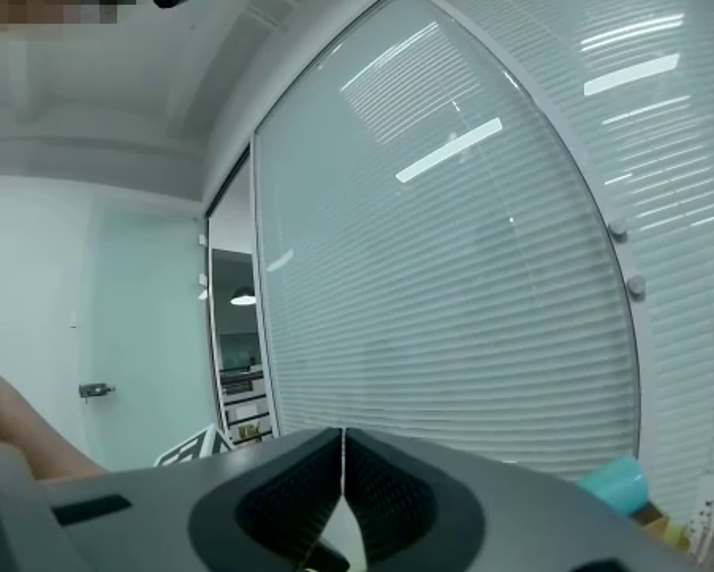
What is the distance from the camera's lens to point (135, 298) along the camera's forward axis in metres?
1.114

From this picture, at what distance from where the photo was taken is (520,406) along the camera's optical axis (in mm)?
361

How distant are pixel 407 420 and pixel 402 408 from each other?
0.032 m

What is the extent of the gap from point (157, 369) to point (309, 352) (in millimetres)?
1119

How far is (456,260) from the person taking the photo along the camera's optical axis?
47.0 cm

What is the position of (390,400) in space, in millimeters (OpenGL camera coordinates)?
(82, -271, -531)

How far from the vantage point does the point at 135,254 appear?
1175 mm

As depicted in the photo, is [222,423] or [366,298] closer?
[366,298]

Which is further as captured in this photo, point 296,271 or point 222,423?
point 222,423

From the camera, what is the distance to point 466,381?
0.432 metres

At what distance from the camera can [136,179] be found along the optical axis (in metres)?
1.308

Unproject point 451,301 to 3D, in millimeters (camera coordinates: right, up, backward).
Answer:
(193, -30, -470)

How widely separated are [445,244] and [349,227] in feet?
0.906

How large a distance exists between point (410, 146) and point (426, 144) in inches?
1.66

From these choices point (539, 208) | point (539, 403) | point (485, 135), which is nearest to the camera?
point (539, 403)

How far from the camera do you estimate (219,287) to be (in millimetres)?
2892

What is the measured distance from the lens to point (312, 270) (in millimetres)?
735

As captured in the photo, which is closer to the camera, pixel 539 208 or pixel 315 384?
pixel 539 208

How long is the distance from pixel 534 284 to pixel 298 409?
753 mm

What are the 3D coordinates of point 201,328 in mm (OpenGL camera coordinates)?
(-998, -259, -1351)

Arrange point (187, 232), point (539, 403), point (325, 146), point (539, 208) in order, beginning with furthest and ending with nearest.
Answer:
point (187, 232)
point (325, 146)
point (539, 208)
point (539, 403)

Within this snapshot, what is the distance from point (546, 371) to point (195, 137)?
8.817 feet

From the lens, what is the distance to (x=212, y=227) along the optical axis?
1.583 meters
